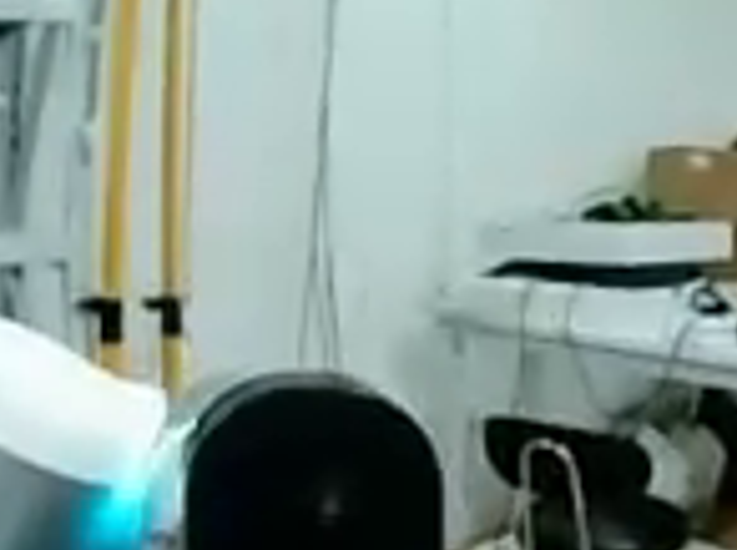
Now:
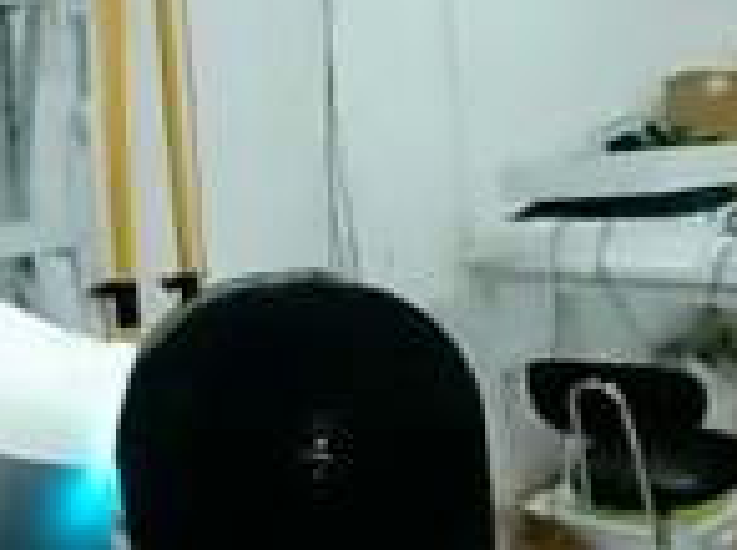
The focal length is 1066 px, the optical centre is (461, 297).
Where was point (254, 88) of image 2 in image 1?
[251, 122]
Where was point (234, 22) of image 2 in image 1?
[239, 57]
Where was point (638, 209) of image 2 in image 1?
[608, 278]
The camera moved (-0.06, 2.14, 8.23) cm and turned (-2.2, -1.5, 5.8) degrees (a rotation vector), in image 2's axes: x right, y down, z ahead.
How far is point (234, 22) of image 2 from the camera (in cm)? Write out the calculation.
Same point in image 1: (239, 57)
Lens distortion: too large to triangulate
Depth by eye ≈ 229.4 cm
